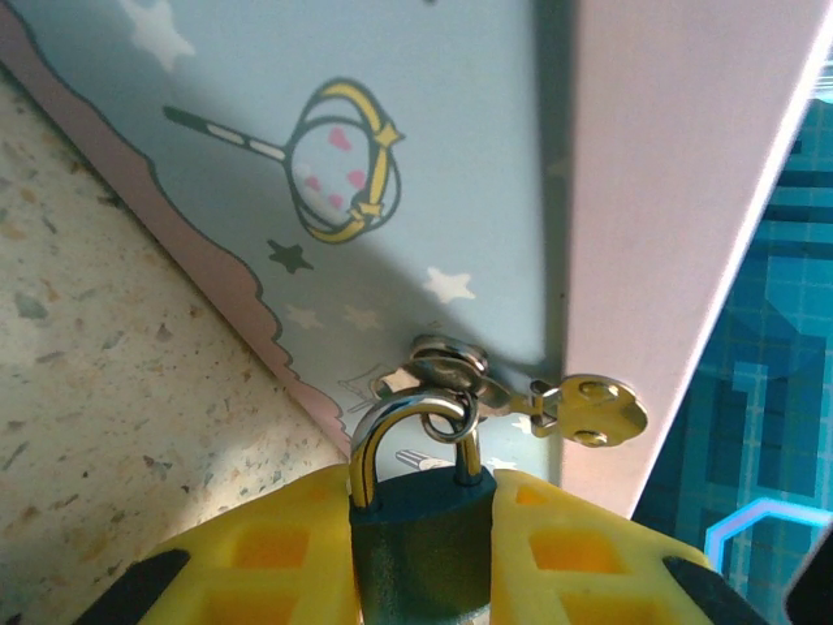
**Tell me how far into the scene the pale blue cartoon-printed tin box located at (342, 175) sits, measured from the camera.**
5 cm

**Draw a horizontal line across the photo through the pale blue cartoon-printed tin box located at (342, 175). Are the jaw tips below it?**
yes

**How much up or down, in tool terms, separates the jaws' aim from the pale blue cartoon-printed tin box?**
6 cm up

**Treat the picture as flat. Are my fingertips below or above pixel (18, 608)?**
above

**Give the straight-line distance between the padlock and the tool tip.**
2 cm

